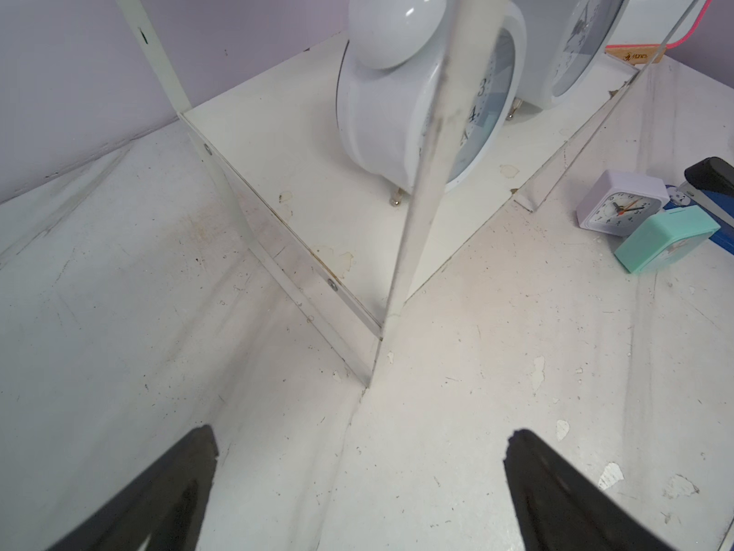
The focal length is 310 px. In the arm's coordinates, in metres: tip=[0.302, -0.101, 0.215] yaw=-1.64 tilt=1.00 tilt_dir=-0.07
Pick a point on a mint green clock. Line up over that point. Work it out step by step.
Mint green clock: pixel (673, 232)
Going straight down, the gripper lands at: (367, 458)
Gap right in the image ≈ 0.301 m
Gap up in the image ≈ 0.176 m
Image right, in the arm's axes = (cos(yaw), sin(yaw)) = (cos(-1.64), sin(-1.64)) = (-0.069, -0.998)
Image up, in the arm's axes = (-sin(yaw), cos(yaw)) = (0.998, -0.069)
Move = gap right * image right + gap up * image up = 0.301 * (-0.069, -0.998) + 0.176 * (0.998, -0.069) = (0.155, -0.313) m
New position = tip + move = (0.302, -0.101) + (0.155, -0.313) = (0.457, -0.414) m
Length of the move = sqrt(0.155^2 + (-0.313)^2) = 0.349 m
Lined up before the move (within 0.02 m)? 0.349 >= 0.02, so no
